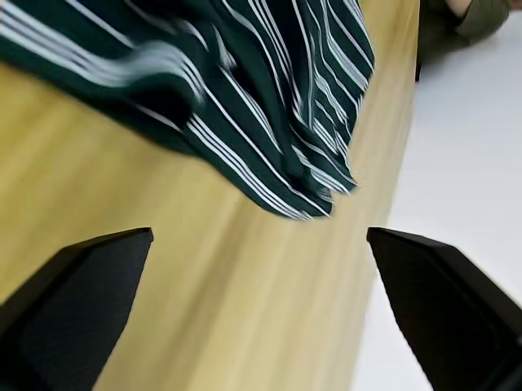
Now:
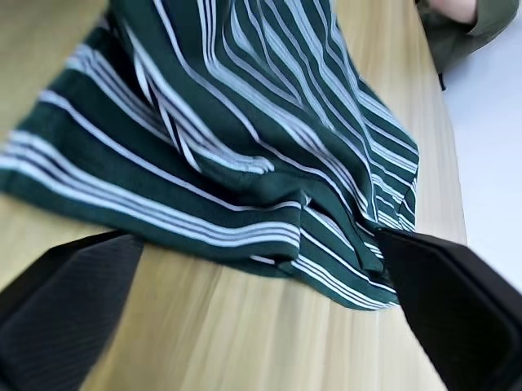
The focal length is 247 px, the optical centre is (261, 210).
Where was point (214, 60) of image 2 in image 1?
out of view
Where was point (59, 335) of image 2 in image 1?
on the gripper
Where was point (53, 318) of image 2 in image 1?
on the gripper
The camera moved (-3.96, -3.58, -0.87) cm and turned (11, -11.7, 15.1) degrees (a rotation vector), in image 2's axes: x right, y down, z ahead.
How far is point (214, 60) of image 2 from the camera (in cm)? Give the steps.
Same point in image 1: out of view, so can't triangulate
Depth ≈ 12.4 cm
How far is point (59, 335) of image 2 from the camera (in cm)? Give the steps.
Same point in image 1: it moves with the camera, so can't triangulate
Depth ≈ 5.7 cm
